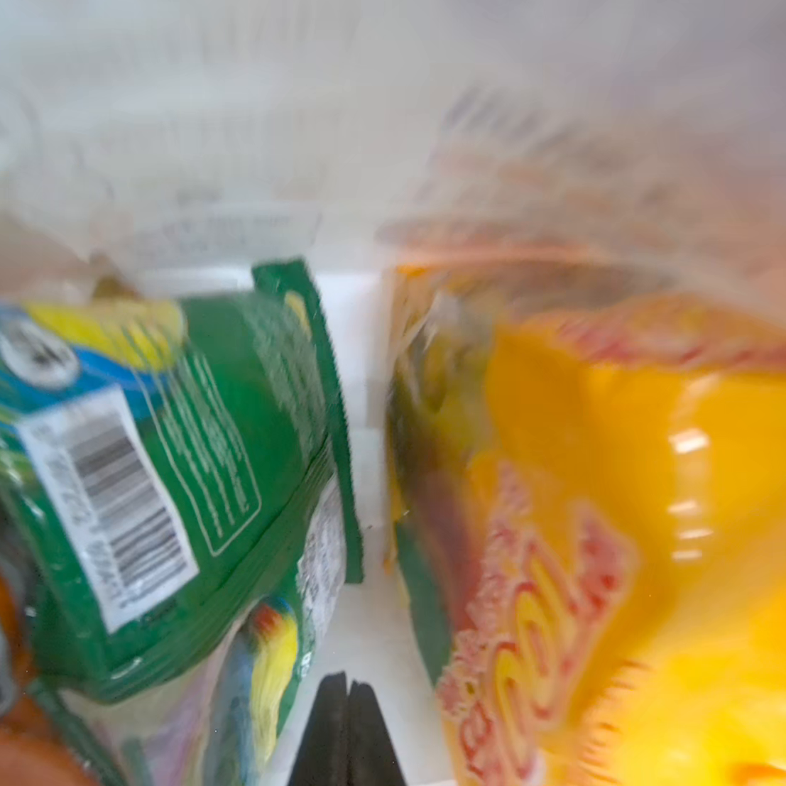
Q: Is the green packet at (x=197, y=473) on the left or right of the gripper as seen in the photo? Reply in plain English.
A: Relative to the end effector, the green packet at (x=197, y=473) falls on the left.
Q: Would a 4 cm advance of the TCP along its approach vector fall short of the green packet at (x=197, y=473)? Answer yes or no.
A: no
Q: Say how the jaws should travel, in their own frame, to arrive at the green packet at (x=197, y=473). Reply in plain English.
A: The TCP reaches the green packet at (x=197, y=473) after a tool-frame translation of 2.6 cm left, 3.9 cm up and 1.7 cm forward.
